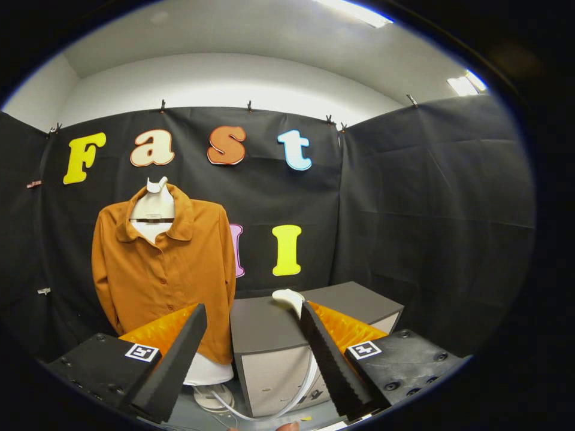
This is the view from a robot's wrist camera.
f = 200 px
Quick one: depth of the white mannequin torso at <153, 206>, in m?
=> Somewhere near 0.428 metres.
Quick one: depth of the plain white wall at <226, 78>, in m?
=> Somewhere near 0.939 metres.
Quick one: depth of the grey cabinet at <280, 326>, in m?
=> Somewhere near 0.429 metres.
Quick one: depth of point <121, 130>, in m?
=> Somewhere near 0.656 metres.
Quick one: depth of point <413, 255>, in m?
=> Somewhere near 0.760 metres.
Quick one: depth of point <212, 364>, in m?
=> Somewhere near 0.390 metres.
